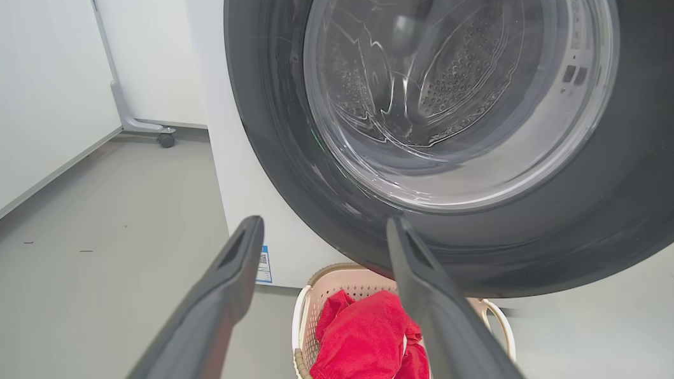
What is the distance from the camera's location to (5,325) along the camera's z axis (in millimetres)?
459

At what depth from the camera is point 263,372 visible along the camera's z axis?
47.9 cm

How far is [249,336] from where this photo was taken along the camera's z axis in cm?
52.3

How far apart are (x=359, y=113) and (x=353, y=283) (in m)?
0.28

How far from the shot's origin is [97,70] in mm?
944

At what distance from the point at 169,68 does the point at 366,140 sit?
85.7 centimetres

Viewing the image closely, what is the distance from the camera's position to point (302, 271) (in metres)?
0.58

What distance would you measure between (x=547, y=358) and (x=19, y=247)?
1.05 metres

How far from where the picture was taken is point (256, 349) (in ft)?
1.66

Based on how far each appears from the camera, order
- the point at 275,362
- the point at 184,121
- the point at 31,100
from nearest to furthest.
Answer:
the point at 275,362
the point at 31,100
the point at 184,121

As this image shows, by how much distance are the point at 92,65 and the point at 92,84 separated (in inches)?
2.32

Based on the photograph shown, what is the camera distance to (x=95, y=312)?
0.51 meters

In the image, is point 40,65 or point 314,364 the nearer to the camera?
point 314,364

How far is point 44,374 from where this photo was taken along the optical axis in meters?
0.42

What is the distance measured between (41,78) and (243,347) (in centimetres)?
85.7

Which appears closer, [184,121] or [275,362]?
[275,362]

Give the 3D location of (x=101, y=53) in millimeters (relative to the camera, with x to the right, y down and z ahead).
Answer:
(-739, -430, 948)

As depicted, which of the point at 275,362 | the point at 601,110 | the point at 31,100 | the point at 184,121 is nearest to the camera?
the point at 601,110

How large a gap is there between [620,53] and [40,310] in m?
0.90

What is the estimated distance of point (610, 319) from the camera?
67.7 centimetres

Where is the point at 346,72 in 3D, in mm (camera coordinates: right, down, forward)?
(13, -152, 408)

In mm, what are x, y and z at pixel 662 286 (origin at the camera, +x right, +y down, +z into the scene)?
(867, 258, 794)

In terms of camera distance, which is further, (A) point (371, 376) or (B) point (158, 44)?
(B) point (158, 44)
